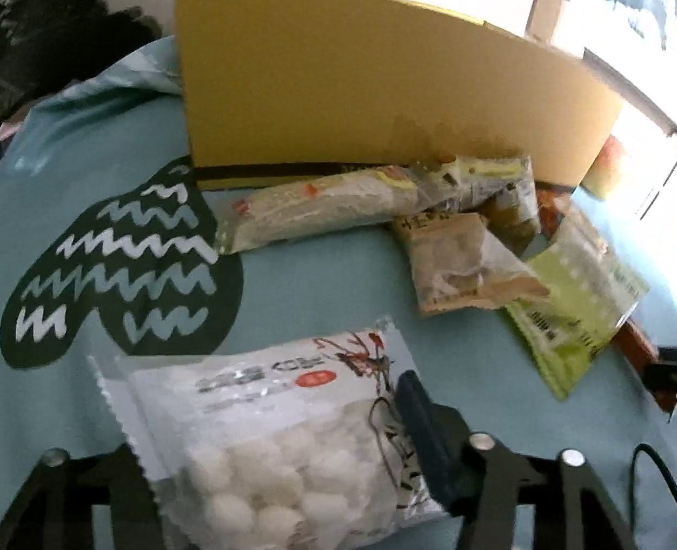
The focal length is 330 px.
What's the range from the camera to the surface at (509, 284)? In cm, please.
12.6 cm
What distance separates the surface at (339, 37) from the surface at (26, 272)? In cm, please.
21.4 cm
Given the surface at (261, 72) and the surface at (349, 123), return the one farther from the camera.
the surface at (349, 123)
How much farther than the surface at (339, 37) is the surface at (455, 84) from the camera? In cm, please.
2.8 cm
